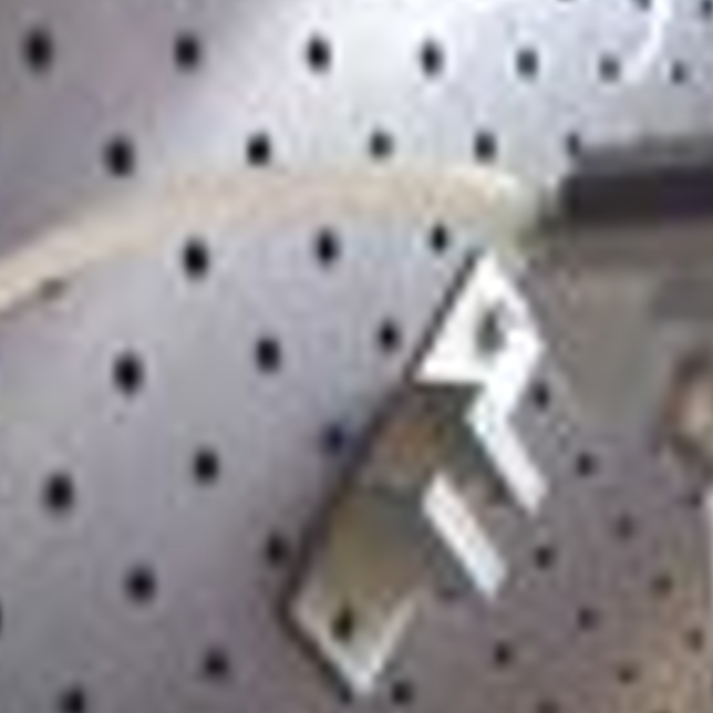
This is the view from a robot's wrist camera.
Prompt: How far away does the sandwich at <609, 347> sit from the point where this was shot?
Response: sandwich not found

Prompt: Is a bracket-shaped clip visible? Answer yes or no.
Response: yes

Prompt: distance camera the surface at <418, 377>
Response: about 27.3 cm

